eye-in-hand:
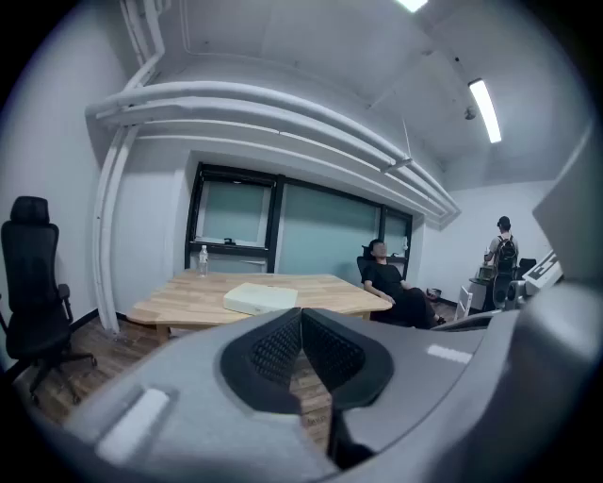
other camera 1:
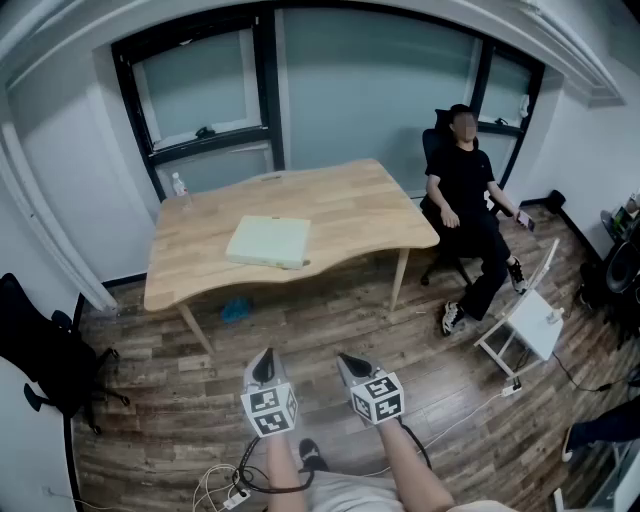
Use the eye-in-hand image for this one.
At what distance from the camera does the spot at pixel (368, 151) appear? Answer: ~1.22 meters
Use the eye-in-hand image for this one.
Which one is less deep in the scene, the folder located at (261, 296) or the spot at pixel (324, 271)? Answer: the folder located at (261, 296)
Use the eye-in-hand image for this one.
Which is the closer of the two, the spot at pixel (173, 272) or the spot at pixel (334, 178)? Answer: the spot at pixel (173, 272)
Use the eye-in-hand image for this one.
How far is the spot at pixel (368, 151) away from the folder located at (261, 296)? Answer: ~1.56 meters
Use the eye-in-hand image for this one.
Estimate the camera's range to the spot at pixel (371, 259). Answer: ~1.64 meters
